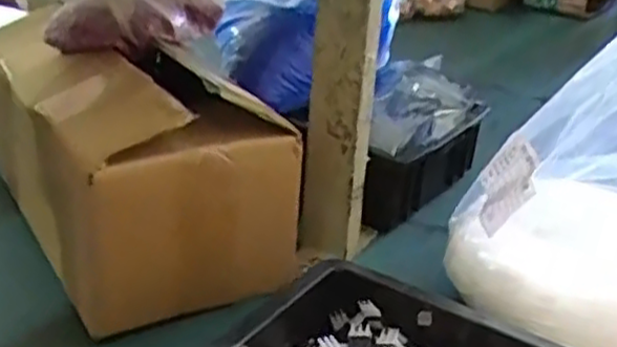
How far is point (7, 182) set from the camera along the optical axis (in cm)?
78.0

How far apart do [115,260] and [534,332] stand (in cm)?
30.1

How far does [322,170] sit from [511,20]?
45.51 inches

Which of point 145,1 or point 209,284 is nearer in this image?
point 209,284

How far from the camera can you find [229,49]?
0.842 metres

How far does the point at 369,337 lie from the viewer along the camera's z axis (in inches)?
20.88

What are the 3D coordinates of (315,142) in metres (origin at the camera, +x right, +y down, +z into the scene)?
(0.006, -0.027, 0.668)

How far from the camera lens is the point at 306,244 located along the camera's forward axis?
717 millimetres

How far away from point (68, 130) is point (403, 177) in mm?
310

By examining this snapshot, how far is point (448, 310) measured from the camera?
534 mm

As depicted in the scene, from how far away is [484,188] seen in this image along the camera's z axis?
2.095 feet

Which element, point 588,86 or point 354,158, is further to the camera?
point 354,158

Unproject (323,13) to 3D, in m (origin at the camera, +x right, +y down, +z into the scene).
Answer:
(0.012, -0.128, 0.610)

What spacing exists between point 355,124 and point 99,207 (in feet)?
0.724

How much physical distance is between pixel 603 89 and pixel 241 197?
0.916 feet

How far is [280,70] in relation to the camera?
0.787m

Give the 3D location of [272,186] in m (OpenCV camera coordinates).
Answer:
(-0.029, 0.010, 0.610)

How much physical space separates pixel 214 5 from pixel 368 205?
0.775 feet

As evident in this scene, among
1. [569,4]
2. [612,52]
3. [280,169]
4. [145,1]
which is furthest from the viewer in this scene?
[569,4]

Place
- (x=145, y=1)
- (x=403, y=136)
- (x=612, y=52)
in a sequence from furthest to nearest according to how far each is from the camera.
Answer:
(x=403, y=136), (x=145, y=1), (x=612, y=52)

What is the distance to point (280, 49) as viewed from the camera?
30.78 inches

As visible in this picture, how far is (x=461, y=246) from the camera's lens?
0.605m

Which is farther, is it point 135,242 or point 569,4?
point 569,4
